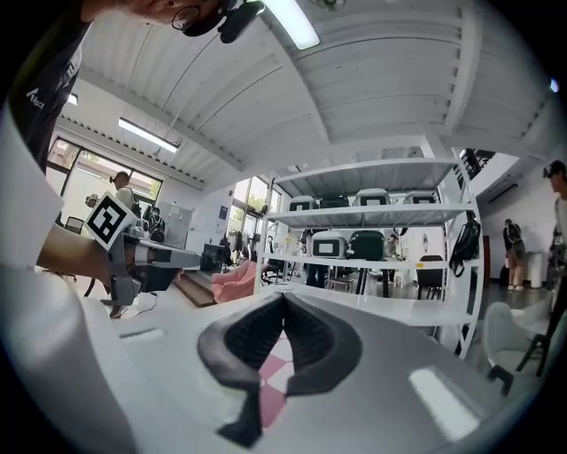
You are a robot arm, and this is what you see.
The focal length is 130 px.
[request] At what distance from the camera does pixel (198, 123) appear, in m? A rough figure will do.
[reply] ~1.7 m
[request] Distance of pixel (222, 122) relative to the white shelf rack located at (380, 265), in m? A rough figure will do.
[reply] ~2.8 m
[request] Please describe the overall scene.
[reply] The photo shows a bright indoor workspace with a white ribbed ceiling, seen through a wide-angle lens above a pale tabletop. A white shelving unit holding several cases stands beyond the table, and black gripper fingers are visible in the foreground. Several people are present around the room, including one leaning in at the upper left.
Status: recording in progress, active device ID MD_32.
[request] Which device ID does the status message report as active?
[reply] The active device ID is MD_32.
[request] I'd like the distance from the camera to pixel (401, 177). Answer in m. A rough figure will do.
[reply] ~1.1 m
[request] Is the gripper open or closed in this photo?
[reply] It appears slightly open.
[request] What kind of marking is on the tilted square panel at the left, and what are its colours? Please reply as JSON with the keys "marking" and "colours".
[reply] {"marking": "square fiducial-style pattern", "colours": ["black", "white"]}
